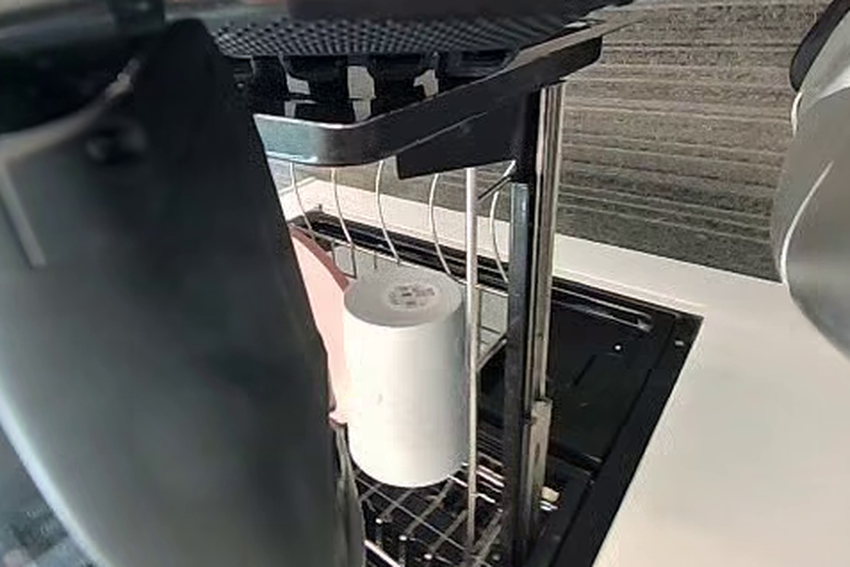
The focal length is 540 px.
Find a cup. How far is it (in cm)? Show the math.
Position in the image: (407, 378)
Endpoints: (404, 264), (409, 487)
Size in the image = sqrt((409 - 404)^2 + (487 - 264)^2) = 223 px
Actual size: about 13.5 cm
Distance = focal length * actual size / size in the image = 540 * 13.5 / 223 = 32.7 cm
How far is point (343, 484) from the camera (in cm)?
8.1
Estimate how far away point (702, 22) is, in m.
0.64
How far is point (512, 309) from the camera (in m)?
0.28
